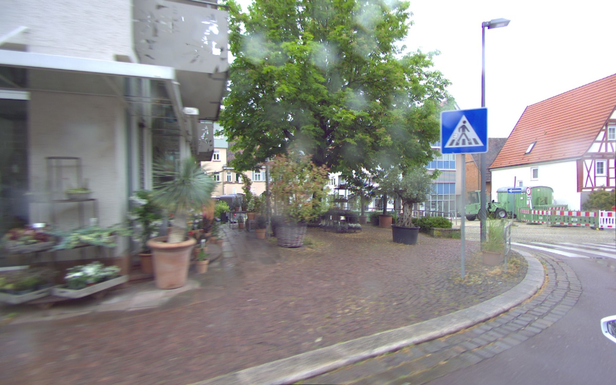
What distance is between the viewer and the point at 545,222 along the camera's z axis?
797 inches

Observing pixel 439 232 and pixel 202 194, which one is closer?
pixel 202 194

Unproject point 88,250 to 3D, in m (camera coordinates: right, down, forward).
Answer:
(-3.02, 0.72, 4.29)

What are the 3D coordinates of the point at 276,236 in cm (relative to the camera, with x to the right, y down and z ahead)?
(-83, 99, 775)

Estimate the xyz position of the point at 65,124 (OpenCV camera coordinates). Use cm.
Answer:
(-326, -90, 421)

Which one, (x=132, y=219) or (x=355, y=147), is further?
(x=355, y=147)

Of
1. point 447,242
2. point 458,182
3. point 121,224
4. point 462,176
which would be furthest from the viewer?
point 462,176

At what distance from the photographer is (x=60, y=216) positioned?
164 inches

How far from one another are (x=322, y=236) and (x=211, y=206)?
18.0 feet

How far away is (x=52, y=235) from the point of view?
149 inches

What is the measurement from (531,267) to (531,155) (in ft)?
98.4

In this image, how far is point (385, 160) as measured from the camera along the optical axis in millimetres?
13631

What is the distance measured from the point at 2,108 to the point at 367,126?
10.4 meters

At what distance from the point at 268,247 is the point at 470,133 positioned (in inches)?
190

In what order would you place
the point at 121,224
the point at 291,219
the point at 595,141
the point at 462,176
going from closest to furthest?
1. the point at 121,224
2. the point at 291,219
3. the point at 595,141
4. the point at 462,176

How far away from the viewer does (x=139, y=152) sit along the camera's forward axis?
6.58 m

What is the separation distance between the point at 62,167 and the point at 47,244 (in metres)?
1.05

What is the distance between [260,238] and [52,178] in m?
5.20

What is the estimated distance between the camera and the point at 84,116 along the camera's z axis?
425 centimetres

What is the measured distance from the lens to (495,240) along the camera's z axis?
7252 millimetres

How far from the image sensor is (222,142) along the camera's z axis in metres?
46.2

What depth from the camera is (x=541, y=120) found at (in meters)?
32.8

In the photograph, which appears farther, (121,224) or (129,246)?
(129,246)
